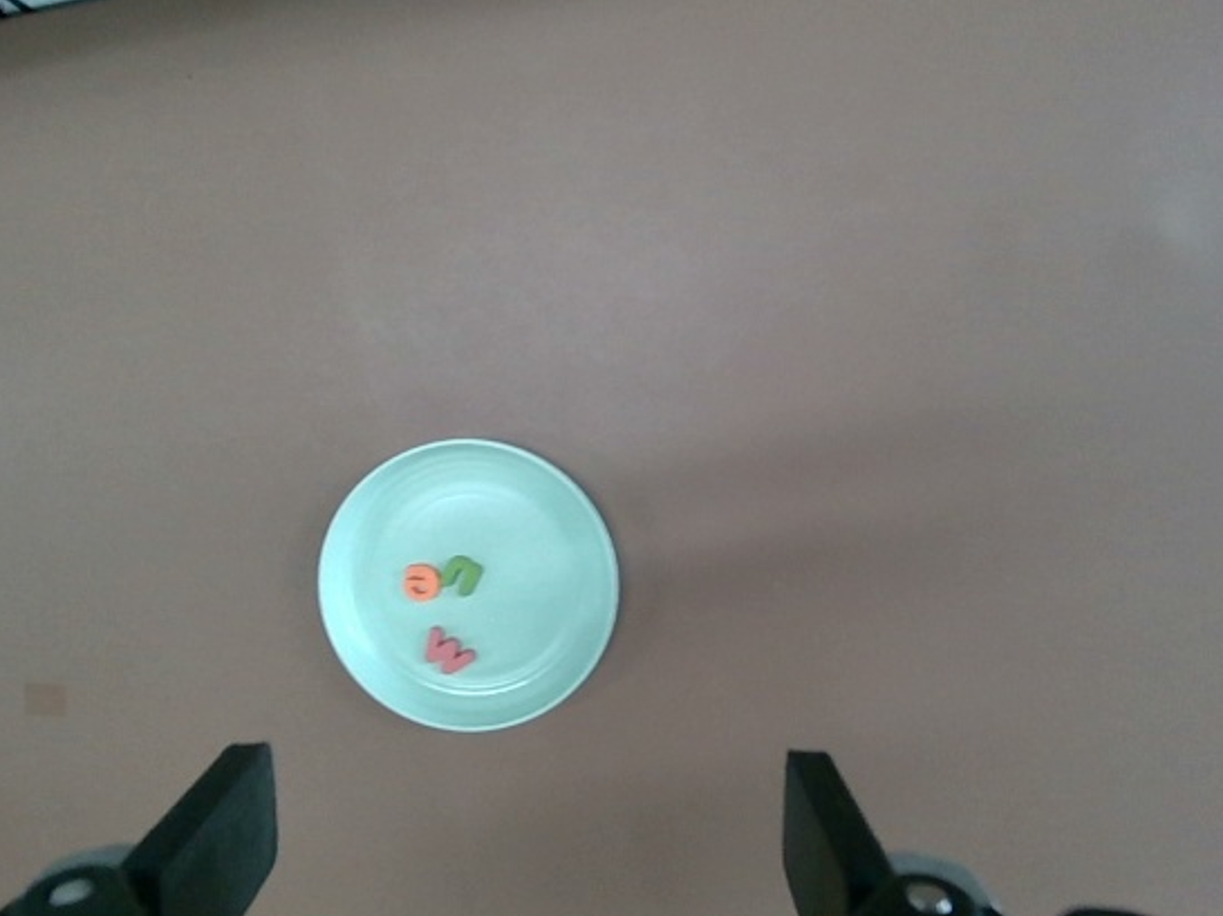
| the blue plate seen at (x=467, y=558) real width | 198 mm |
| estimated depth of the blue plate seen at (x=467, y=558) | 596 mm |
